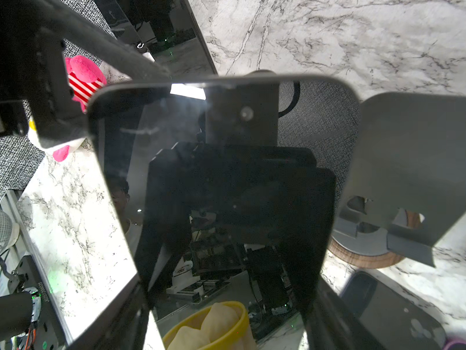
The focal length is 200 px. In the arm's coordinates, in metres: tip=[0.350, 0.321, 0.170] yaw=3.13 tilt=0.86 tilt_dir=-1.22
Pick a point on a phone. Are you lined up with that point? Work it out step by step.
Phone: at (401, 326)
Going straight down, the gripper lands at: (271, 255)
Error right in the picture ≈ 0.109 m
Error up in the picture ≈ -0.051 m
Picture right, in the arm's axes = (cos(yaw), sin(yaw)) = (cos(3.13), sin(3.13)) = (-1.000, 0.012)
Picture up, in the arm's axes = (-sin(yaw), cos(yaw)) = (-0.012, -1.000)
Move = error right · picture right + error up · picture up = 0.109 · (-1.000, 0.012) + (-0.051) · (-0.012, -1.000) = (-0.108, 0.052) m
Target = tip + move = (0.350, 0.321) + (-0.108, 0.052) = (0.242, 0.373) m
Length of the move = √((-0.108)² + 0.052²) = 0.120 m
Lined up (within 0.02 m)? 0.120 ≥ 0.02, so no
